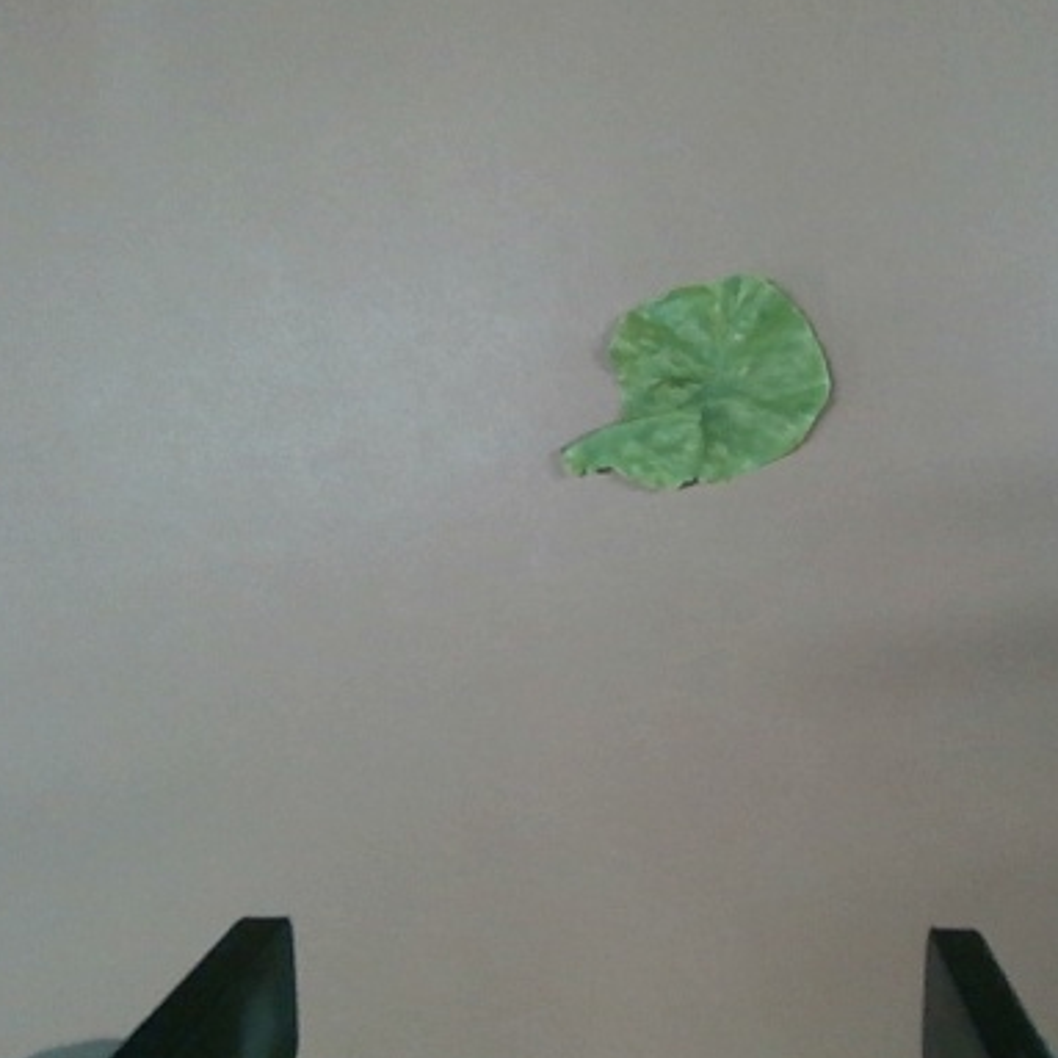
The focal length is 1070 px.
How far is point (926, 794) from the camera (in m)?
0.597
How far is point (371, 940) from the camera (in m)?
0.618
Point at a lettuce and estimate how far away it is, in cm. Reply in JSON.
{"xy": [703, 385], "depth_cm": 56.9}
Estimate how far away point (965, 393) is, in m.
0.571
